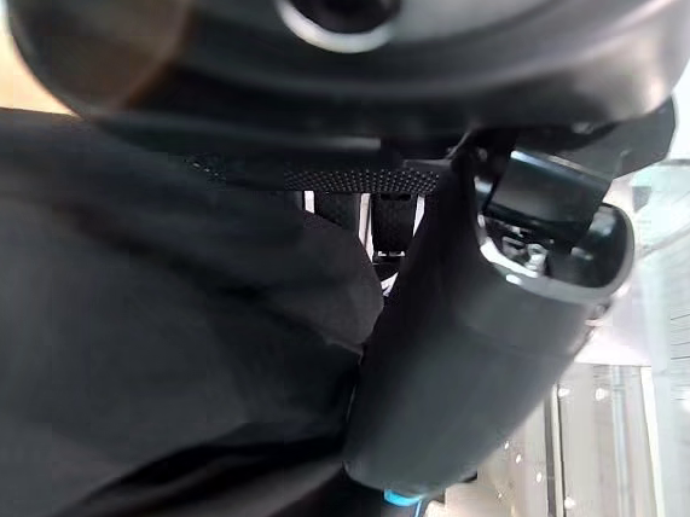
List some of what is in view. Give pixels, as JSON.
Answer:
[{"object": "black cloth", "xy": [145, 359]}]

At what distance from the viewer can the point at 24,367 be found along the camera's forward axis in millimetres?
90

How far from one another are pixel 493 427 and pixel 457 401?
0.01 metres

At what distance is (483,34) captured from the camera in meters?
0.05

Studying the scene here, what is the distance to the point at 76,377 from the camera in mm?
93

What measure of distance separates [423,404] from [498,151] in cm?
5.7

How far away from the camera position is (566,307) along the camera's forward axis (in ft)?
0.20

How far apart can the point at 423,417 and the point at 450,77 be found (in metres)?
0.07

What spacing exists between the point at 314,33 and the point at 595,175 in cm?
5.2

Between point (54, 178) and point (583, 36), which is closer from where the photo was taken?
point (583, 36)

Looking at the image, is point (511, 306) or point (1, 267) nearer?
point (511, 306)

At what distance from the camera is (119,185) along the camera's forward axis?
0.11m

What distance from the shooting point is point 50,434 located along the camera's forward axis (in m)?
0.09

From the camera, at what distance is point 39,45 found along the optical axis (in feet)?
0.19

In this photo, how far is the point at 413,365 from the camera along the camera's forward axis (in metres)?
0.08

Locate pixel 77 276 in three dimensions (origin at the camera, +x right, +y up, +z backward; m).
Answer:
(-0.068, -0.005, -0.101)

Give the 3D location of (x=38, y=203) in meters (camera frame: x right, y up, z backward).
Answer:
(-0.081, 0.014, -0.105)
